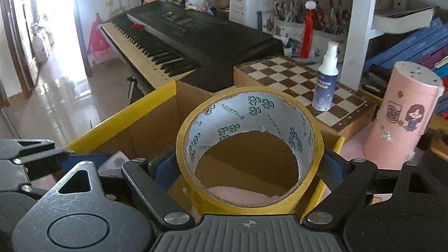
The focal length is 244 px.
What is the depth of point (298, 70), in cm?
53.4
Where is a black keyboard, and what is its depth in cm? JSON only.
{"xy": [191, 39], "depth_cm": 69.7}
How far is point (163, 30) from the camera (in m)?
0.81
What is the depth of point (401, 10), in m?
0.55
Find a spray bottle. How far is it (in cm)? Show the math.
Position in the image: (327, 78)
Endpoints: (316, 74), (337, 78)
Size in the image = √((337 - 316)² + (78 - 74)²) = 21 px
Actual size ≈ 3.4 cm
Depth = focal length · actual size / size in the image = 244 · 3.4 / 21 = 39.5 cm
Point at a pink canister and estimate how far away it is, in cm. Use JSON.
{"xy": [402, 114], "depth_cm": 28.8}
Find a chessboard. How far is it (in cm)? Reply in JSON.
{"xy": [302, 82], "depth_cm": 48.9}
